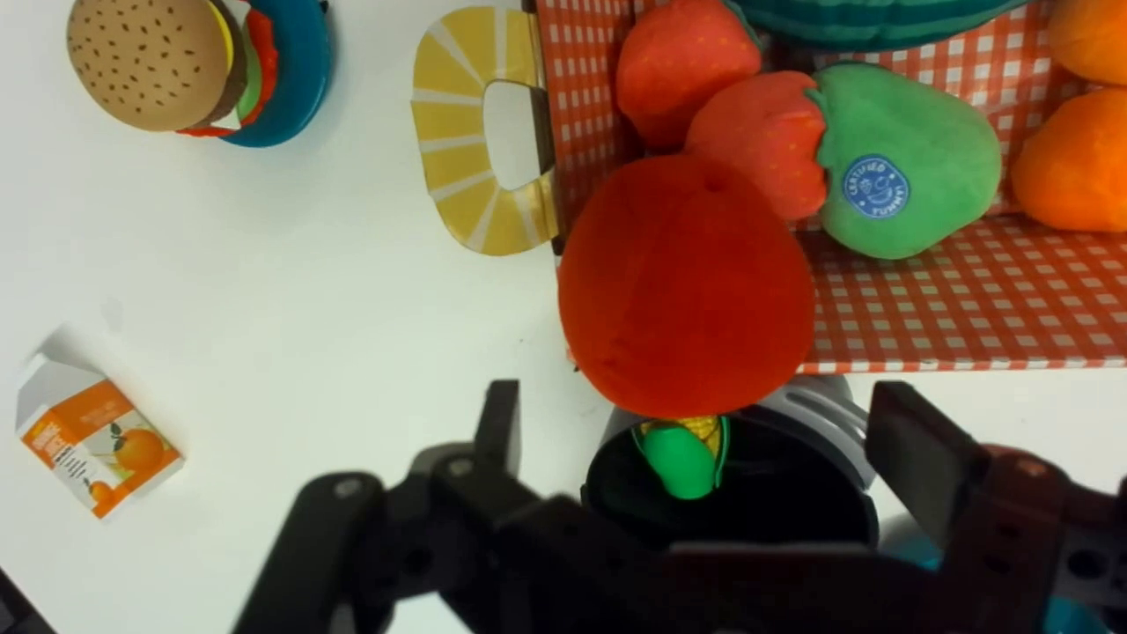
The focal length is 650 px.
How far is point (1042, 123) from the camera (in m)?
0.263
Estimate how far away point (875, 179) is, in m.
0.236
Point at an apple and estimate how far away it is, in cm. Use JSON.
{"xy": [687, 290], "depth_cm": 17.0}
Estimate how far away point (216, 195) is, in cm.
35.5
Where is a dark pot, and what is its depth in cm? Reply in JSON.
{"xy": [765, 494], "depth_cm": 31.1}
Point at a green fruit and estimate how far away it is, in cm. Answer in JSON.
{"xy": [910, 164], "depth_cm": 22.9}
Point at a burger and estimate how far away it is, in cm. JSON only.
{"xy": [149, 62], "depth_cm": 26.5}
